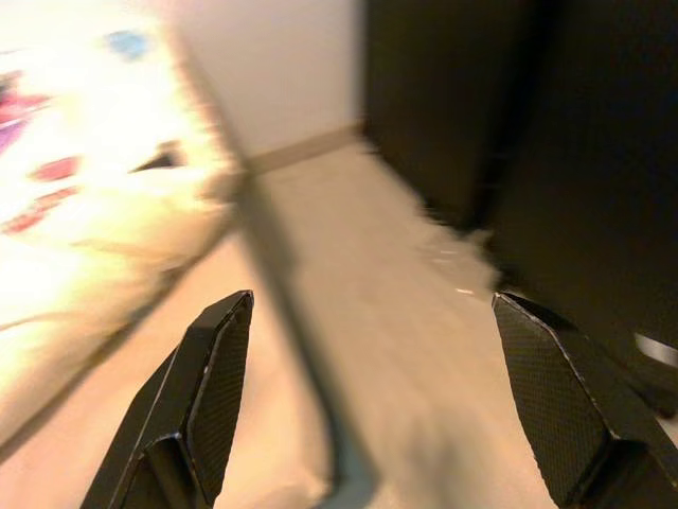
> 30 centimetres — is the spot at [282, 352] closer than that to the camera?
nope
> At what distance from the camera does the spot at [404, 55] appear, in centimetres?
90.0
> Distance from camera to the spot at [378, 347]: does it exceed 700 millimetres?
yep
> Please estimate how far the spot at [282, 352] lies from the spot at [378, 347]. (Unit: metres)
0.421
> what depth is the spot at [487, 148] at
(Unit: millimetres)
824
